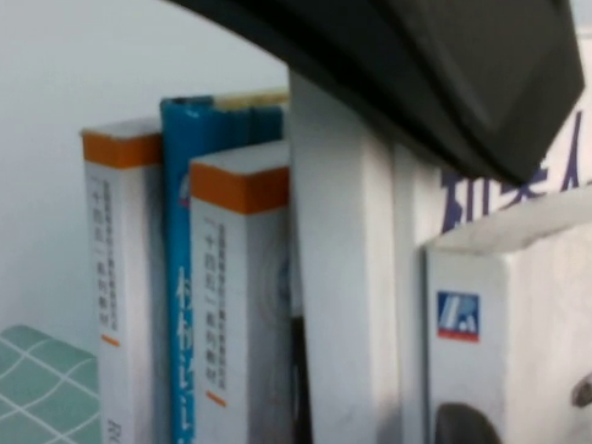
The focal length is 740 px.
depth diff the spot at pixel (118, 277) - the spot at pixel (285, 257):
2.7 cm
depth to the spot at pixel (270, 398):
16.1 cm
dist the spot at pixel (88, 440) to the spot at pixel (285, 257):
43.1 cm
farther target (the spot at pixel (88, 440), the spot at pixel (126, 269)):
the spot at pixel (88, 440)
